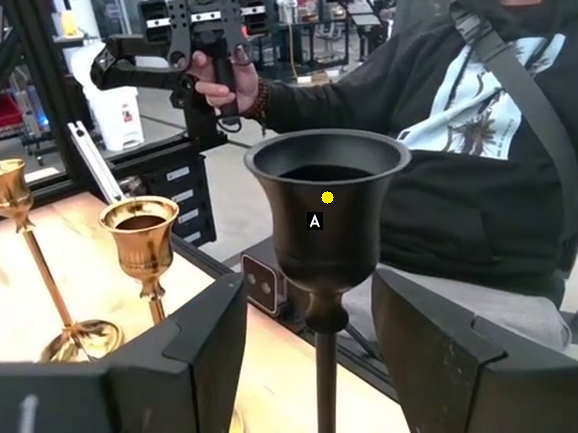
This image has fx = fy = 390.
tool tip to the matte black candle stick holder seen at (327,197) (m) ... 0.04
